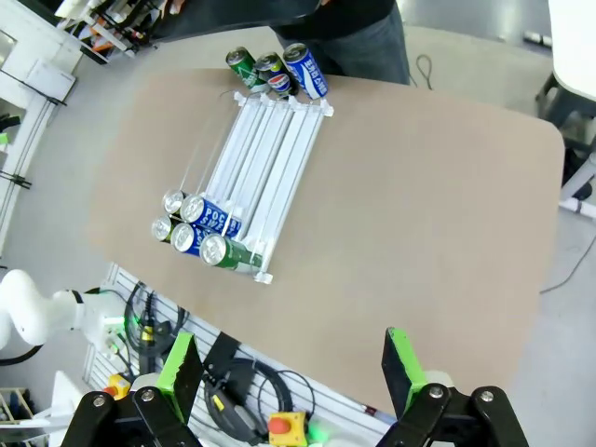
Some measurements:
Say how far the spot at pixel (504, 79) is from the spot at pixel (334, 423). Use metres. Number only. 1.728
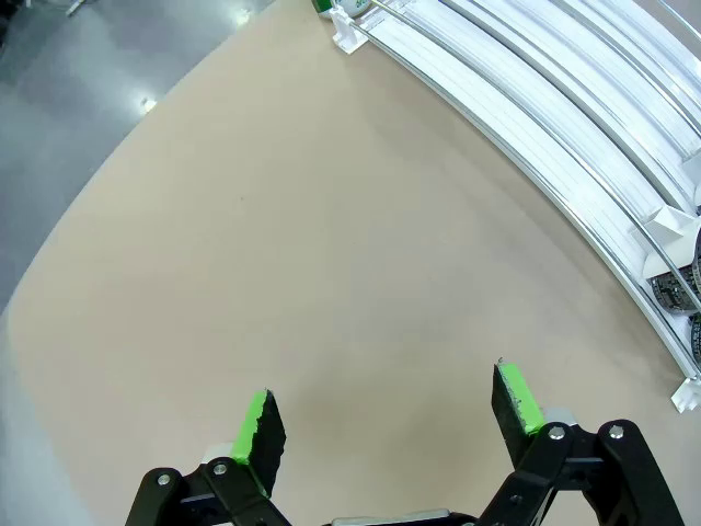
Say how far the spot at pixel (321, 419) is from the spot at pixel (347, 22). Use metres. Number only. 0.283
